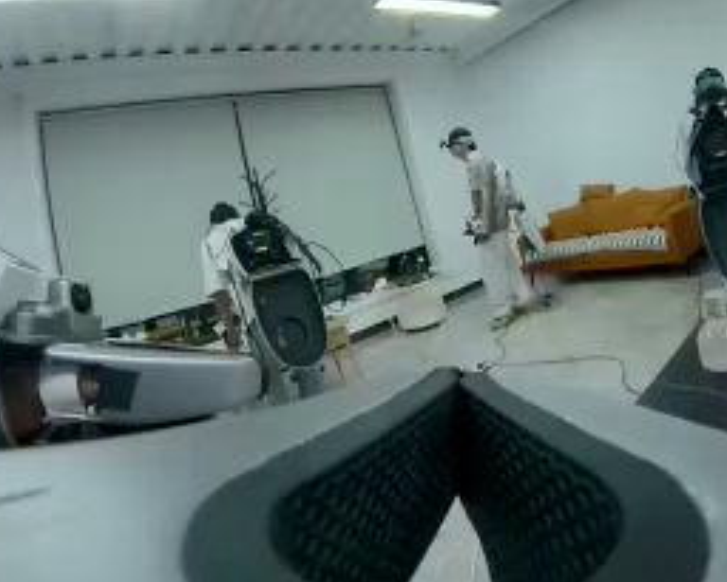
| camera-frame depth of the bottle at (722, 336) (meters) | 0.46 |
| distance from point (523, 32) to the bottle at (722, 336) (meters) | 4.37 |
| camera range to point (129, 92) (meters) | 3.29 |
